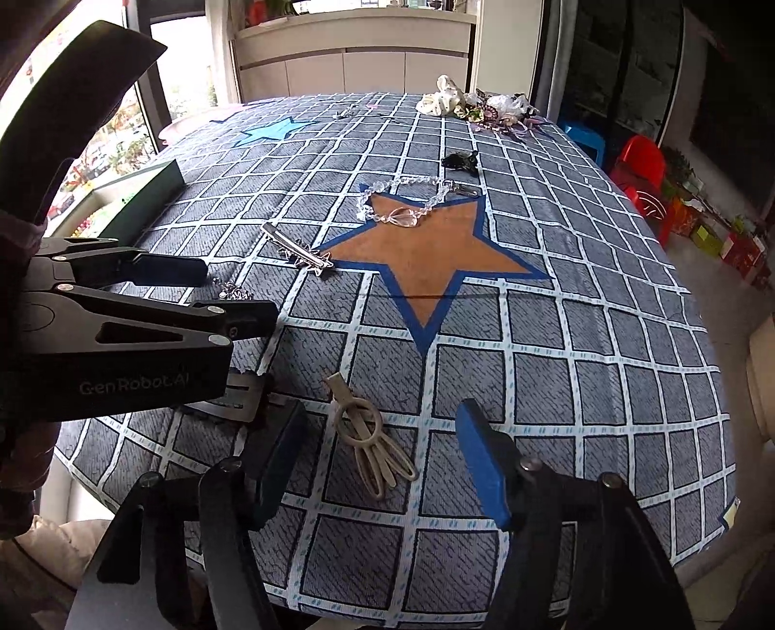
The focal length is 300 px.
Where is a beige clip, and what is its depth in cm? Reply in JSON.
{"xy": [371, 439], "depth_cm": 11.6}
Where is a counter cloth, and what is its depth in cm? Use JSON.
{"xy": [581, 339], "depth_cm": 14.4}
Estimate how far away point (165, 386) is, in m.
0.069
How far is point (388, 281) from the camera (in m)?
0.167
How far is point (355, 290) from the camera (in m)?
0.164
